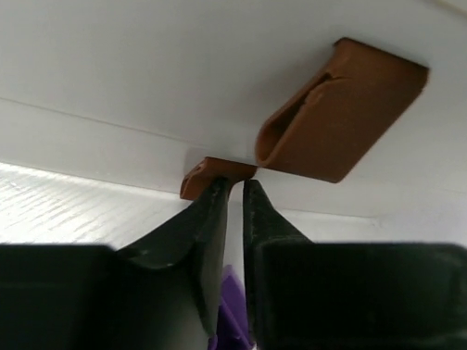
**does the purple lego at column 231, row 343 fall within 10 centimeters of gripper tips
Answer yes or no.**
yes

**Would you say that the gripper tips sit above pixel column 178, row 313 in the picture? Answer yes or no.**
yes

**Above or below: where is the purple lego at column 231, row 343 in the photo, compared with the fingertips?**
below

